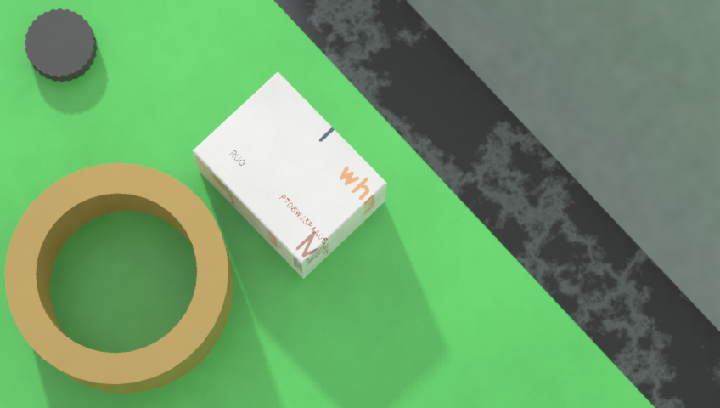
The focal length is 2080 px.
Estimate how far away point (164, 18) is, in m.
1.052
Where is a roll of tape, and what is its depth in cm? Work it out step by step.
Location: (75, 212)
Edges: (39, 196), (202, 359)
Size in pixels = √((202 − 39)² + (359 − 196)²) = 231 px
True size ≈ 11.1 cm
Depth = focal length × true size ÷ size in pixels = 2080 × 11.1 ÷ 231 = 99.9 cm
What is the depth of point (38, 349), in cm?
97.4
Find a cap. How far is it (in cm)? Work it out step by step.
Location: (60, 45)
Edges: (42, 14), (79, 75)
Size in pixels = √((79 − 42)² + (75 − 14)²) = 71 px
True size ≈ 3.6 cm
Depth = focal length × true size ÷ size in pixels = 2080 × 3.6 ÷ 71 = 105.5 cm
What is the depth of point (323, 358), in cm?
102.2
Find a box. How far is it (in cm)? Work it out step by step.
Location: (290, 175)
Edges: (232, 114), (349, 235)
Size in pixels = √((349 − 232)² + (235 − 114)²) = 168 px
True size ≈ 8.3 cm
Depth = focal length × true size ÷ size in pixels = 2080 × 8.3 ÷ 168 = 102.8 cm
